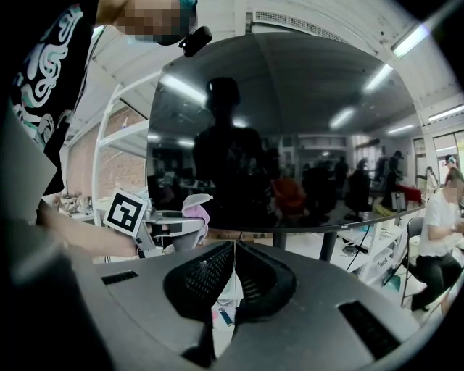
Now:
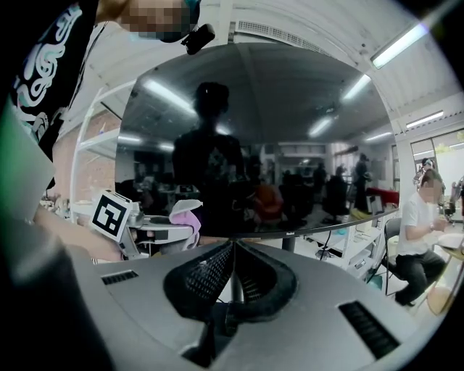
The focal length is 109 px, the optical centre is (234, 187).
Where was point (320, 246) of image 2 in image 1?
[346, 243]
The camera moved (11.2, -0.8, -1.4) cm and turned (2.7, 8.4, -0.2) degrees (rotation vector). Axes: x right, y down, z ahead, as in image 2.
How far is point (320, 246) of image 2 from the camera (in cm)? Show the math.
Same point in image 1: (346, 243)
Lens distortion: too large to triangulate
Estimated depth ≈ 81.7 cm
